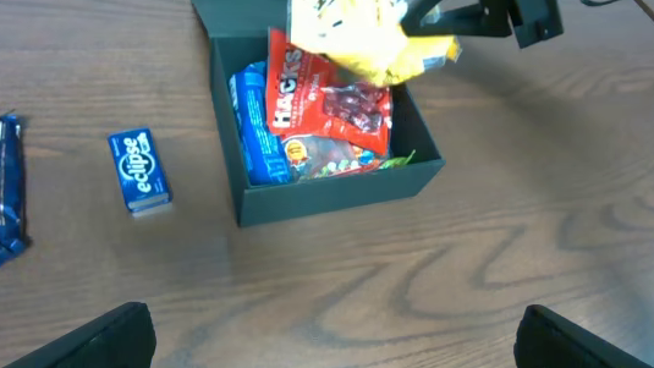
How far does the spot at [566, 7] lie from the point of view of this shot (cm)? Around 77.7 cm.
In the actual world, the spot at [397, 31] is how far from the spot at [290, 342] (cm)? Around 27.9 cm.
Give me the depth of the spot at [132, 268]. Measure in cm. Around 35.2 cm.
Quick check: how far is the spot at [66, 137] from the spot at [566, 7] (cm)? Around 88.3 cm.
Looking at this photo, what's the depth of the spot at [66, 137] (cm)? Around 39.8 cm.
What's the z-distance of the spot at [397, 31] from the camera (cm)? Around 31.0 cm.
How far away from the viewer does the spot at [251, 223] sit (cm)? Around 38.8 cm.
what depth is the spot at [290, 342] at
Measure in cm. Around 35.3 cm.
